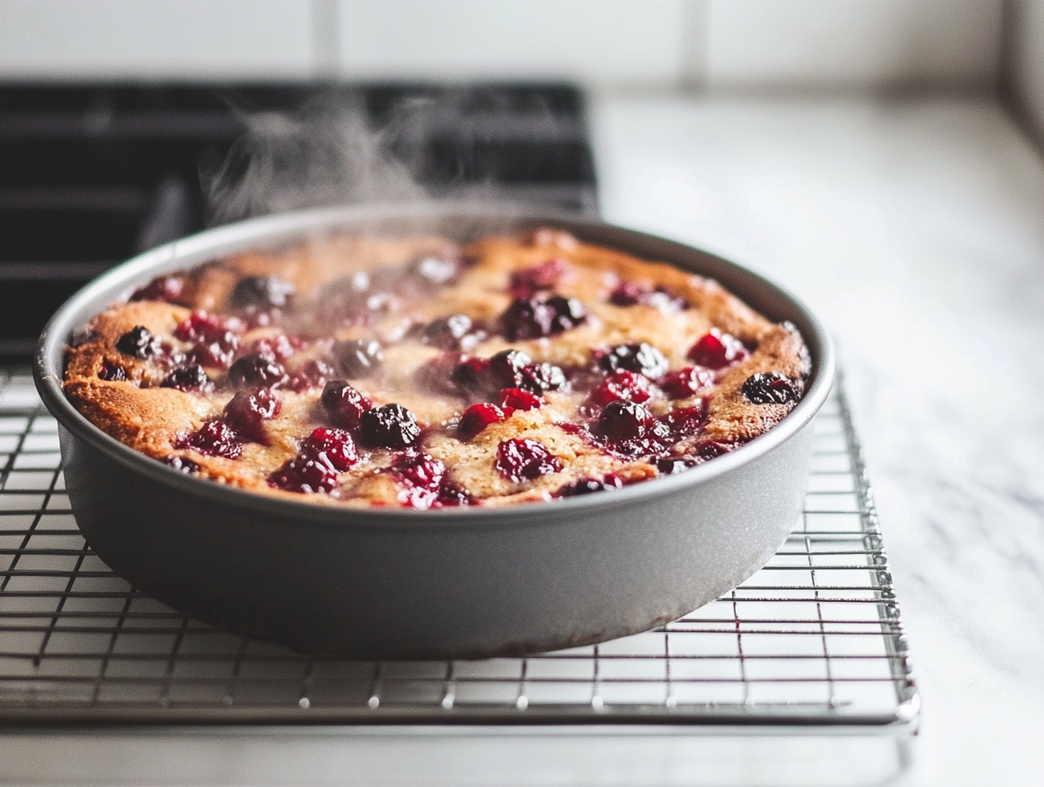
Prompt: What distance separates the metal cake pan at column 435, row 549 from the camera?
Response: 48.1 centimetres

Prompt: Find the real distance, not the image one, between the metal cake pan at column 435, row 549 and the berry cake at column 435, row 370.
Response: 11.3 centimetres

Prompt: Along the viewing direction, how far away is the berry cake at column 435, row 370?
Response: 58.2 centimetres

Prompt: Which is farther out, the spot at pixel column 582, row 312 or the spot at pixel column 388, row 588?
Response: the spot at pixel column 582, row 312

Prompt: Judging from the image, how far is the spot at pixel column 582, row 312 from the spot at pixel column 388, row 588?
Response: 16.7 centimetres

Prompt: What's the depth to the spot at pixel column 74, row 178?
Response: 86.9 centimetres

